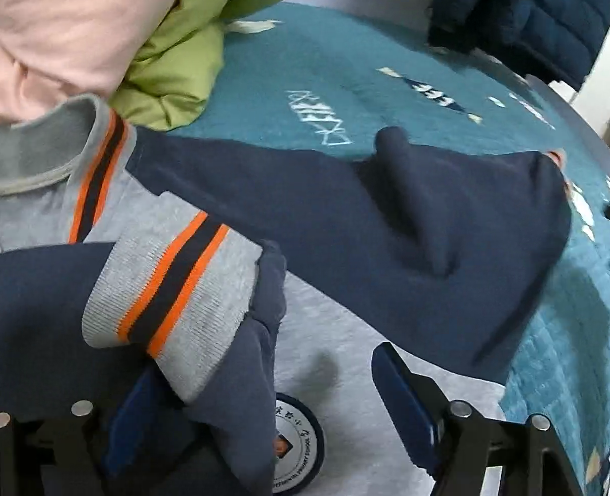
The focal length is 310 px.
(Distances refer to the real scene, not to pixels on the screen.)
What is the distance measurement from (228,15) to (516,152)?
0.432 meters

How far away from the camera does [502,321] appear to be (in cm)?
16.6

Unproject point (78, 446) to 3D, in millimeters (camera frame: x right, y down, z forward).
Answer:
(-50, 45, 45)

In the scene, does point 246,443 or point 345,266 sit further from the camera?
point 345,266

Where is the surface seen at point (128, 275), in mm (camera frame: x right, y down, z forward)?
(-63, 9, 99)

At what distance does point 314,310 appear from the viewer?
0.146 metres

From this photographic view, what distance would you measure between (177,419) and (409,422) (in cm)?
8.3

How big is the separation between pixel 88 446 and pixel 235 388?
5.5 centimetres

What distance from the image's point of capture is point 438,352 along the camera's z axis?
146mm

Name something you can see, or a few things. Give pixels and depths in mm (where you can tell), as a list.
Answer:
- pink garment (44, 39)
- green puffy jacket (190, 39): 199 mm
- round chest badge (297, 444): 109 mm
- dark blue quilted jacket (524, 3)
- teal bedspread (297, 74): 307 mm

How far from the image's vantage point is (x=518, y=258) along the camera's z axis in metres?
0.197

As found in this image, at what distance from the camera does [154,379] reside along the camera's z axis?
0.087m

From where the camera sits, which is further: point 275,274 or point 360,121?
point 360,121

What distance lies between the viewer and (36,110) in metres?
0.098

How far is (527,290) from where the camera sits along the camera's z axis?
18.3cm

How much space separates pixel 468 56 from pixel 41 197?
1.042 metres

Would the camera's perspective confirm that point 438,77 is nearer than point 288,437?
No

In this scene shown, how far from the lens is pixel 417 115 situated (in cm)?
31.4
